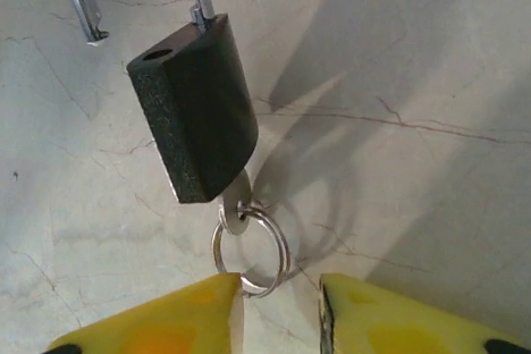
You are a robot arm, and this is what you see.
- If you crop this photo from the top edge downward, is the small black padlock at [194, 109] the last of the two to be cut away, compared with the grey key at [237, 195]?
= no
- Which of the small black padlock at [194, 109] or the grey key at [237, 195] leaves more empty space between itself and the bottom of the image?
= the small black padlock
